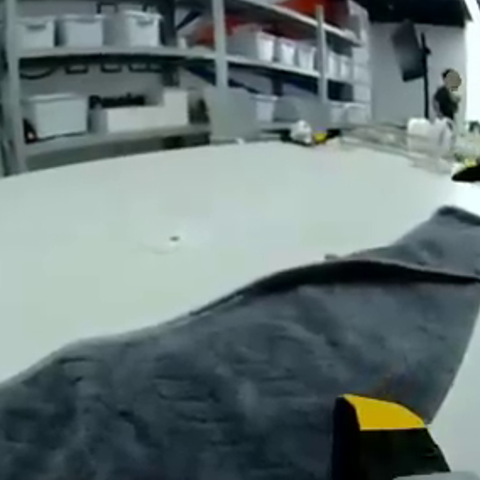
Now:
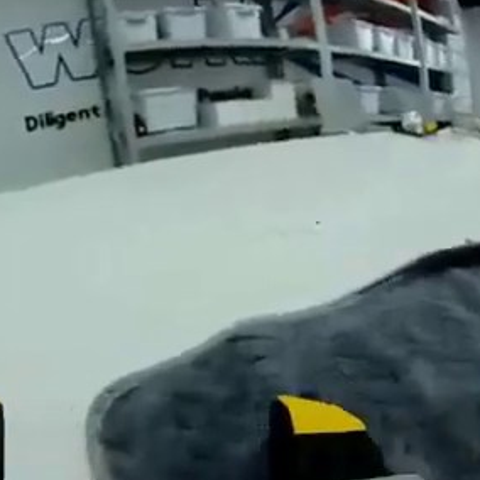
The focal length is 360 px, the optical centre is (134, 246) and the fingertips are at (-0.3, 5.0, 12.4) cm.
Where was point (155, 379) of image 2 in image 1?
out of view
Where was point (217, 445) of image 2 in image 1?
[44, 456]
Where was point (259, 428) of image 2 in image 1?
[79, 442]
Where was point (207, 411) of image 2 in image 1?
[37, 426]
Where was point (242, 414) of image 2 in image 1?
[67, 430]
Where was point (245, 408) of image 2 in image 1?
[71, 424]
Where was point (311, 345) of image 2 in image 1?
[135, 366]
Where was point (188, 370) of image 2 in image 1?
[21, 389]
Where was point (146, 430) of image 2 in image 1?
out of view
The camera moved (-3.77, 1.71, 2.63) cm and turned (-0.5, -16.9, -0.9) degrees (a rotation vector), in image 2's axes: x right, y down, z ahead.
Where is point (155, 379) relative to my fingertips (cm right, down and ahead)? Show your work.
Match in image 1: out of view, so can't triangulate
Depth ≈ 18.5 cm
Right of the camera ≈ 1.2 cm
Down from the camera ≈ 7.1 cm
Offset = (right, down, depth) - fingertips = (1.2, 7.1, 18.5) - (-0.3, 5.0, 12.4) = (1.5, 2.1, 6.1) cm
Is that point where the fingertips would close? no
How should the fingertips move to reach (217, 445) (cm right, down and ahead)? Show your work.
Match in image 1: (44, 456)
Lens distortion: too large to triangulate
Depth ≈ 13.6 cm
Right of the camera ≈ 3.6 cm
Down from the camera ≈ 8.6 cm
Offset = (right, down, depth) - fingertips = (3.6, 8.6, 13.6) - (-0.3, 5.0, 12.4) = (3.9, 3.6, 1.2) cm
Is that point where the fingertips would close? no
